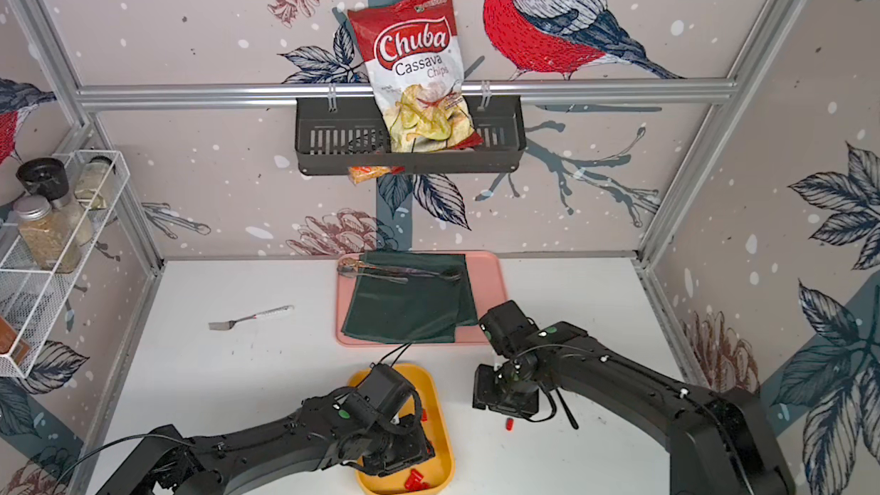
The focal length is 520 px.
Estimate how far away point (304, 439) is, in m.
0.578
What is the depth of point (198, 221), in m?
1.211
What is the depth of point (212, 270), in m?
1.226
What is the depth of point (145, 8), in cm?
86.0
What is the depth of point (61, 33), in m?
0.883
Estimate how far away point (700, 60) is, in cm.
93.5
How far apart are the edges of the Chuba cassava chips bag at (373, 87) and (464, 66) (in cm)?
16.0
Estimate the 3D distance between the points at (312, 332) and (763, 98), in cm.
94.3
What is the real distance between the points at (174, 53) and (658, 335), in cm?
109.8
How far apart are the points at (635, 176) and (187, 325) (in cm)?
102.7
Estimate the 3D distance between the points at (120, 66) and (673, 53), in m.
0.976
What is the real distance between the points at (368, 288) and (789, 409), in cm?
80.4
